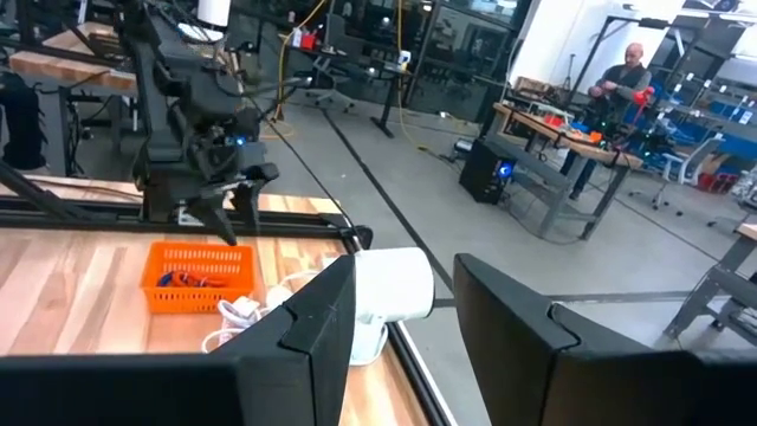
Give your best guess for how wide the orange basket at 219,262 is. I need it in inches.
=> Maybe 6.4 in.
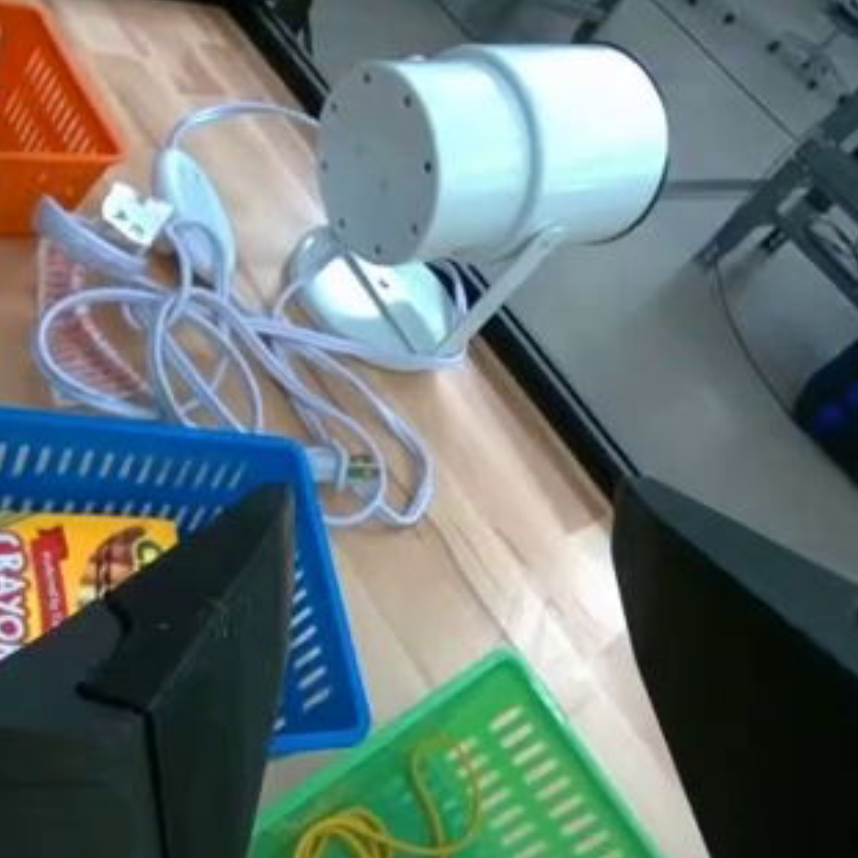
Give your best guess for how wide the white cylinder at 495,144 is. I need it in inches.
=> Maybe 3.7 in.
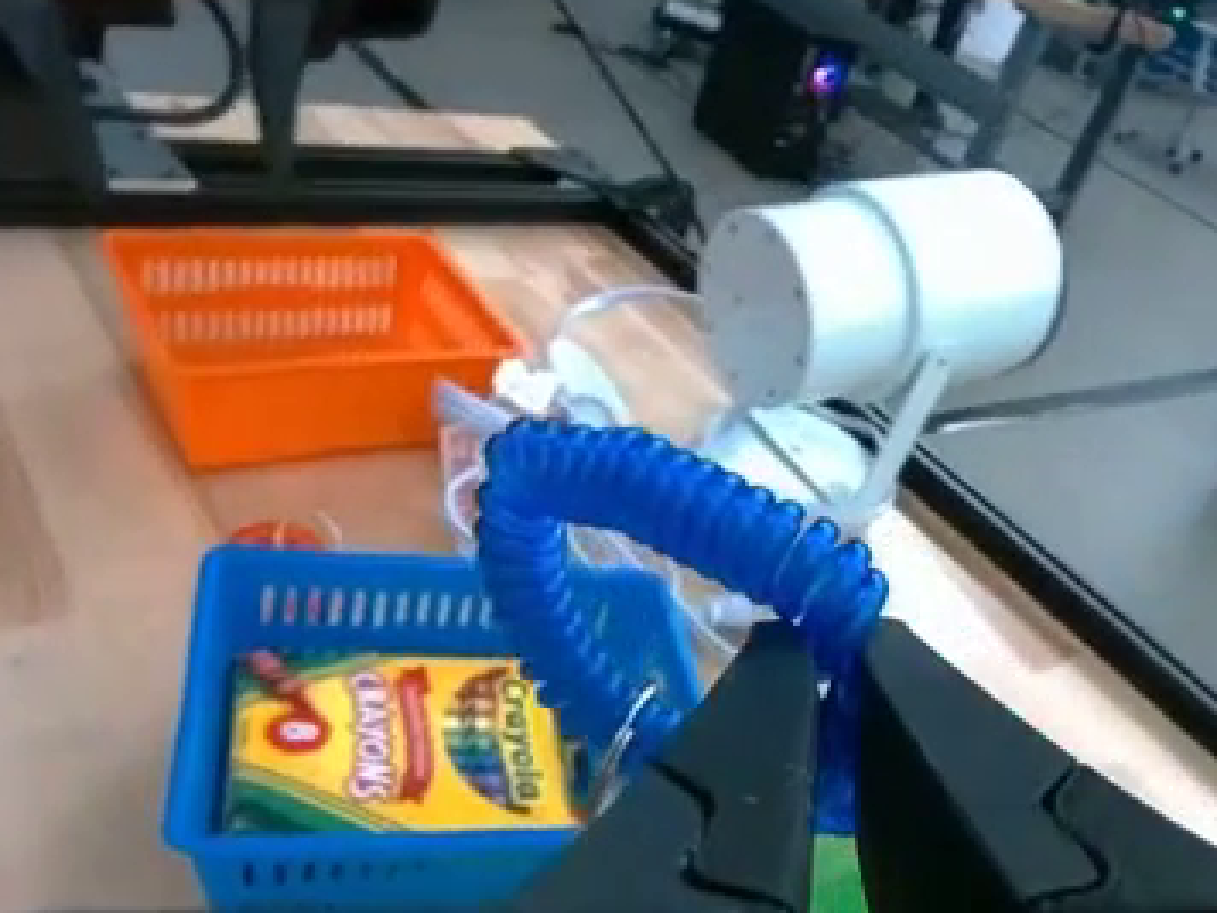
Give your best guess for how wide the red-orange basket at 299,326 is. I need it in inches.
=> Maybe 5.9 in.
